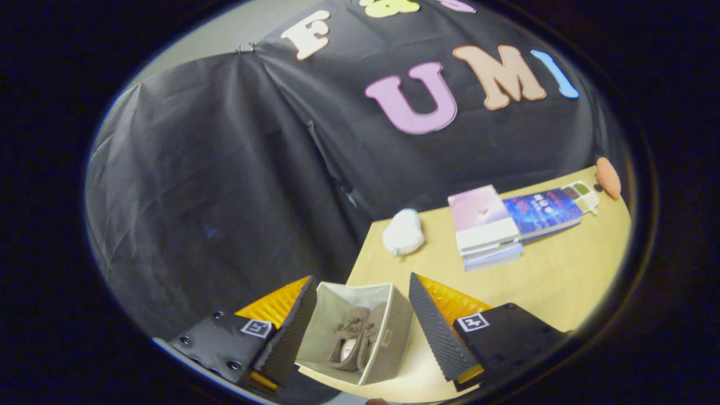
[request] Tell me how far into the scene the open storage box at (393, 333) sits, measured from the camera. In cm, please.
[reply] The camera is 25.4 centimeters from the open storage box at (393, 333).
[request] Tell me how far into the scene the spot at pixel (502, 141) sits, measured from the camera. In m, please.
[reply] Its depth is about 0.525 meters.
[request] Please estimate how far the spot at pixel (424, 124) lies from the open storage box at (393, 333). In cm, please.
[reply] Roughly 71.9 centimeters.
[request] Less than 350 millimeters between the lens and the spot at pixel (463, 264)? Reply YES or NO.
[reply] NO
